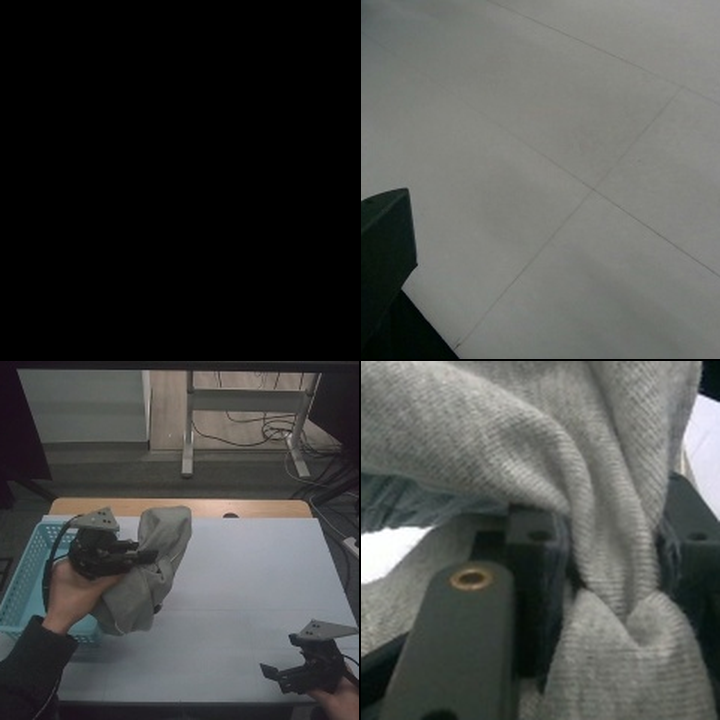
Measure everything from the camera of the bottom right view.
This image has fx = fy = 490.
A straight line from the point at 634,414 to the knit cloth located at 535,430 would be two centimetres long.
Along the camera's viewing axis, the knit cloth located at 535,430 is eight centimetres out.
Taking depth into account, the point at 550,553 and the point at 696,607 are three centimetres apart.
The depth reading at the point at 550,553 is eight centimetres.
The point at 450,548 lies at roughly ten centimetres from the camera.
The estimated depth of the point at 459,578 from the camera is eight centimetres.
